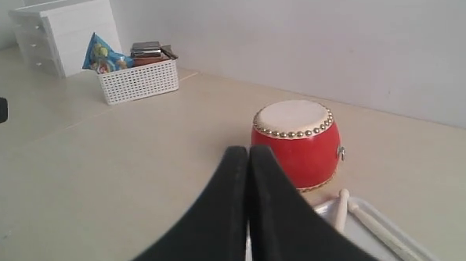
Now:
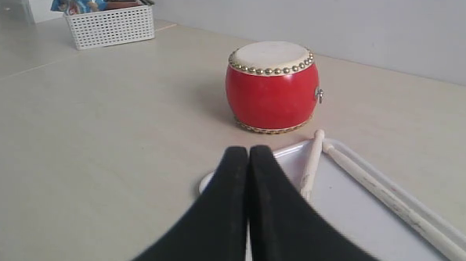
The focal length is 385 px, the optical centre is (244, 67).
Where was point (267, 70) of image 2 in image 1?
[290, 134]
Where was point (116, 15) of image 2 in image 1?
[143, 70]
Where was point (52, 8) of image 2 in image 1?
[84, 67]
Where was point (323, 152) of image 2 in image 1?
[349, 212]
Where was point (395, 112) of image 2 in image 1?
[416, 164]
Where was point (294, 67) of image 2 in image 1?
[315, 129]
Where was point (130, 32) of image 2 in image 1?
[156, 85]
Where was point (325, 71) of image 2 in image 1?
[345, 120]
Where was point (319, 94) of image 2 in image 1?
[341, 152]
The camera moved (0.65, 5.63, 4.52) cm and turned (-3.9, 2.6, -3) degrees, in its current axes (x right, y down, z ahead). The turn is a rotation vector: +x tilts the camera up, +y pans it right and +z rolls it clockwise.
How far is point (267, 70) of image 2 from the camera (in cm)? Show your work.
In image 1: (290, 134)
Lens distortion: small
With the camera's turn undone = (290, 134) rotated by (3.9, -2.6, 3) degrees = (269, 109)
Parallax in y = 109 - 70 = 39 px
Pixels from centre = 109 - 67 = 42 px
Depth = (focal length * move down - pixels from centre * move ahead) / parallax = (385 * 5.63 - 42 * 4.52) / 39 = (2167.55 - 189.84) / 39 = 1977.71 / 39 = 50.7 cm
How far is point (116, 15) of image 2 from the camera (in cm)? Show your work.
In image 1: (143, 70)
Lens distortion: small
With the camera's turn undone = (143, 70) rotated by (3.9, -2.6, 3) degrees = (125, 38)
Parallax in y = 38 - 15 = 23 px
Pixels from centre = 38 - 67 = -29 px
Depth = (focal length * move down - pixels from centre * move ahead) / parallax = (385 * 5.63 - (-29) * 4.52) / 23 = (2167.55 - (-131.08)) / 23 = 2298.63 / 23 = 99.9 cm
